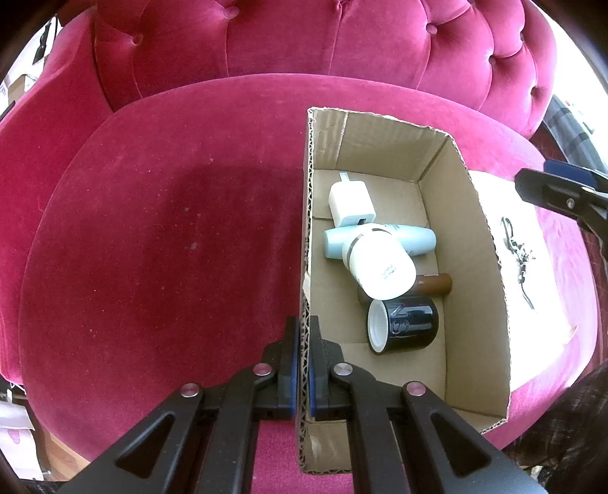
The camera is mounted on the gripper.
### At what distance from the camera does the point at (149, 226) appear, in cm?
About 17.4 cm.

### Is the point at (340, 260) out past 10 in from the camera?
No.

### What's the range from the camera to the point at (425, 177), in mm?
About 184 mm.

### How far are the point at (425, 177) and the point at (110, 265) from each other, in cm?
About 29.7 cm.

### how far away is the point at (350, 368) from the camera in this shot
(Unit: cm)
About 7.8 cm.

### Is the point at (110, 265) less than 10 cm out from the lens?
No.

